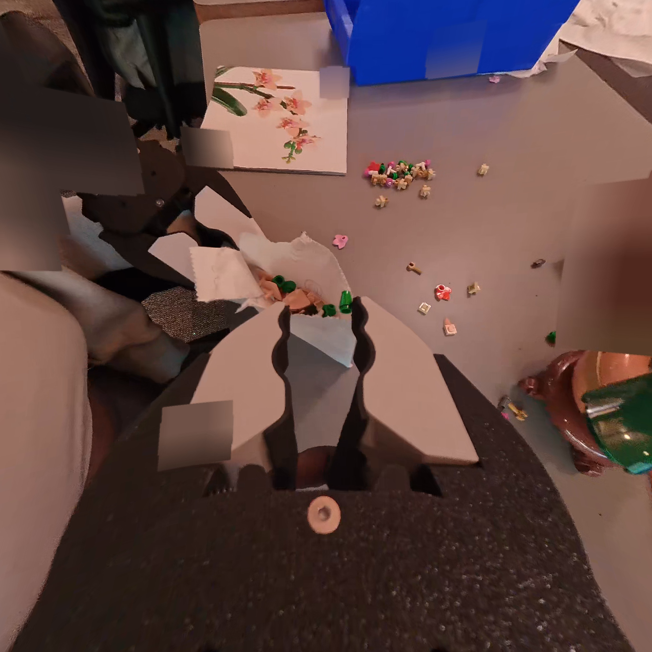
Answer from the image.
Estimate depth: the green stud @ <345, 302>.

15.0 centimetres

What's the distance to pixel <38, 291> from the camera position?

19.9 centimetres

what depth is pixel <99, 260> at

25.2 centimetres

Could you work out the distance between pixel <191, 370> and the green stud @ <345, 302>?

8.8 centimetres

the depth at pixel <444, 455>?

6.3 centimetres

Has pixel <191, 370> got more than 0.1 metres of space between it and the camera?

no

